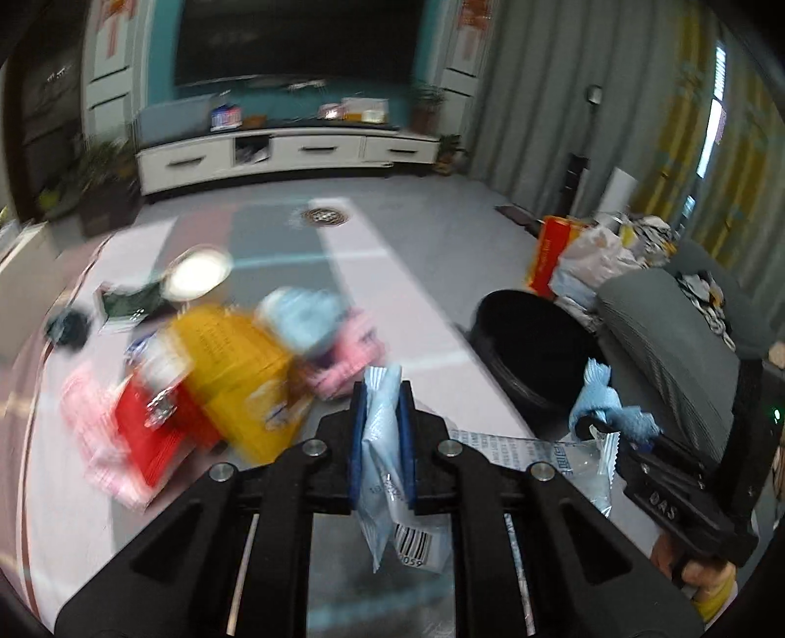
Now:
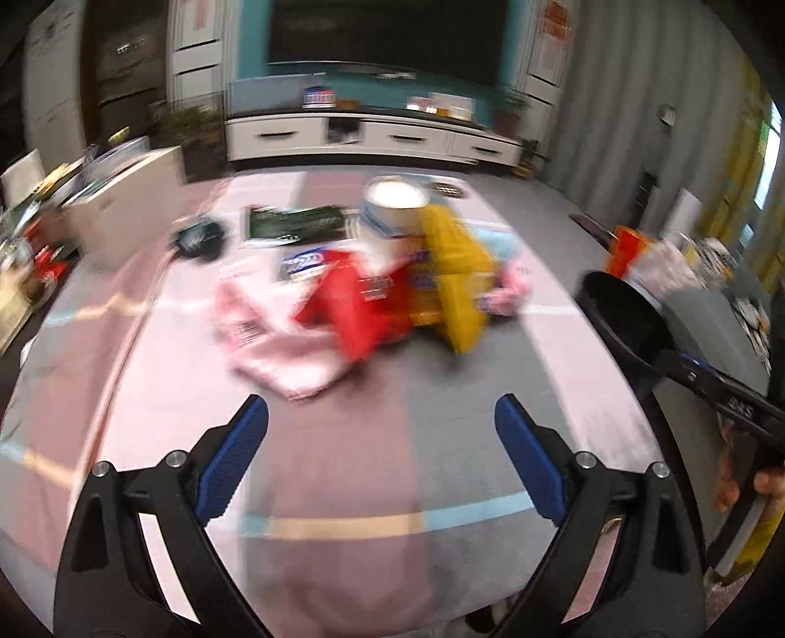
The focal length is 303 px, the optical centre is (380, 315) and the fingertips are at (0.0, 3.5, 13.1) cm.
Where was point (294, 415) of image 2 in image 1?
[140, 523]
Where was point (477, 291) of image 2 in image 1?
[265, 405]
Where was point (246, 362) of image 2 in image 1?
[97, 471]
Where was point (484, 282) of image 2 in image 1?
[273, 393]
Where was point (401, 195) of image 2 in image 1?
[202, 272]
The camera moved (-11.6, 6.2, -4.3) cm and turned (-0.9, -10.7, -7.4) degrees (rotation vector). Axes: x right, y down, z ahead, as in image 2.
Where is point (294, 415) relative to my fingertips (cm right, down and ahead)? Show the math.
In image 1: (140, 523)
Lens distortion: too large to triangulate
Depth by eye ≈ 21.6 cm
Right of the camera ≈ -6.6 cm
Down from the camera ≈ 7.6 cm
Offset = (right, down, depth) - fingertips = (-6.6, 7.6, 21.6) - (0.0, 3.5, 13.1) = (-6.6, 4.1, 8.5) cm
Would the fingertips close on that exact spot? no
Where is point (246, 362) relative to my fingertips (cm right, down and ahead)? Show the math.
In image 1: (97, 471)
Lens distortion: too large to triangulate
Depth by eye ≈ 22.0 cm
Right of the camera ≈ -10.6 cm
Down from the camera ≈ 3.7 cm
Offset = (right, down, depth) - fingertips = (-10.6, 3.7, 22.0) - (0.0, 3.5, 13.1) = (-10.6, 0.2, 8.9) cm
Would the fingertips close on that exact spot? no
